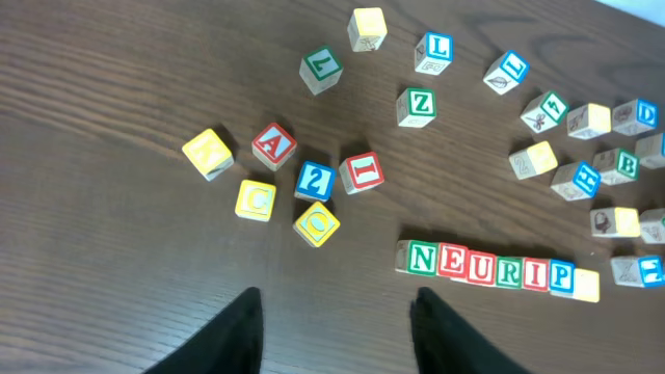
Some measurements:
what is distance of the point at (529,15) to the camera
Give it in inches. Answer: 16.9in
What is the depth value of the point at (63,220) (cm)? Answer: 28.1cm
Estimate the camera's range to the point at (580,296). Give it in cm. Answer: 33.7cm
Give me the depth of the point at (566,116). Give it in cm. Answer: 41.1cm
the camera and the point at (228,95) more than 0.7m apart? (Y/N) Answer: N
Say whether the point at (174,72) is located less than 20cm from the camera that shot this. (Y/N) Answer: N
